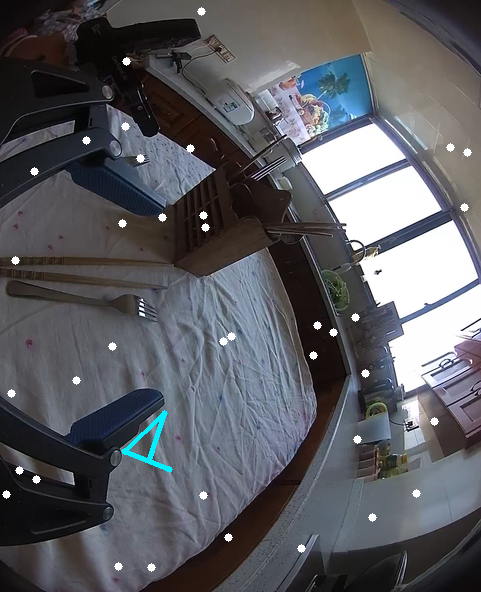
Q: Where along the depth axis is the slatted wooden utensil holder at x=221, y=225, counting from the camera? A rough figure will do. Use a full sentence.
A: In camera coordinates, the slatted wooden utensil holder at x=221, y=225 has a depth of 29 cm.
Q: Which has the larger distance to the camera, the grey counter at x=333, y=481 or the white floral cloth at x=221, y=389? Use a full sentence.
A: In terms of distance to the camera, between the grey counter at x=333, y=481 and the white floral cloth at x=221, y=389 the larger belongs to the grey counter.
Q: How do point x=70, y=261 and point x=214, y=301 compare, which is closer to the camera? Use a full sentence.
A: Comparing how far point x=70, y=261 and point x=214, y=301 are from the camera, the nearer is point x=70, y=261.
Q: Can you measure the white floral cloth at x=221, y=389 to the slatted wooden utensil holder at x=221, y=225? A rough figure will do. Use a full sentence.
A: The white floral cloth at x=221, y=389 and the slatted wooden utensil holder at x=221, y=225 sit about 22 cm from each other.
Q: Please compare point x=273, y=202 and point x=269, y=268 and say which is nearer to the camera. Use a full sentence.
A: Weighing point x=273, y=202 against point x=269, y=268 for camera distance, the nearer is point x=273, y=202.
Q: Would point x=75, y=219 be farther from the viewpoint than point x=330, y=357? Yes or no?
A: no
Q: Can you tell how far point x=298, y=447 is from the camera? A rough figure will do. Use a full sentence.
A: From where the picture was taken, point x=298, y=447 is about 42 cm away.
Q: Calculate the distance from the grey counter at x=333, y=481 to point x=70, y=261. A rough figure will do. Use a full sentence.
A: The distance of the grey counter at x=333, y=481 from point x=70, y=261 is about 68 cm.
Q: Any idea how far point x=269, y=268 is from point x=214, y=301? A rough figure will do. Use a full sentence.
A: Point x=214, y=301 lies at a distance from point x=269, y=268 of about 29 cm.
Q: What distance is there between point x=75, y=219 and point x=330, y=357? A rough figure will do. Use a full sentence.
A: The actual distance between point x=75, y=219 and point x=330, y=357 is close to 129 cm.
